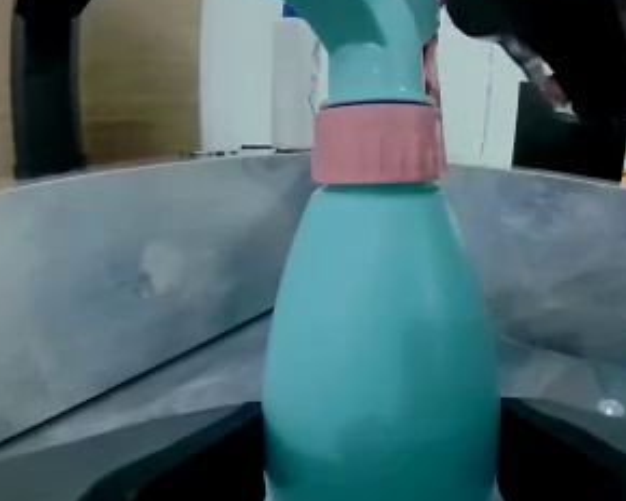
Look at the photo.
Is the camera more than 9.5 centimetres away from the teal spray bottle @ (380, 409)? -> nope
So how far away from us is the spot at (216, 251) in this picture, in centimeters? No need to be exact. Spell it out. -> twenty-three centimetres
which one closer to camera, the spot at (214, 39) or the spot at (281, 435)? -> the spot at (281, 435)
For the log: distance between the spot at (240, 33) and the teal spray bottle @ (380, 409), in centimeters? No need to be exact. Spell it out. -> forty-two centimetres
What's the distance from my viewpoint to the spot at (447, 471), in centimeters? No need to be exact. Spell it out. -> six centimetres
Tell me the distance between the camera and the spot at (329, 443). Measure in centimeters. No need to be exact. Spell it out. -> six centimetres
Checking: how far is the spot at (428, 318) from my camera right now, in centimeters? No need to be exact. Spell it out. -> six centimetres
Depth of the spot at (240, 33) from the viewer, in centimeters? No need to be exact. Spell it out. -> thirty-five centimetres
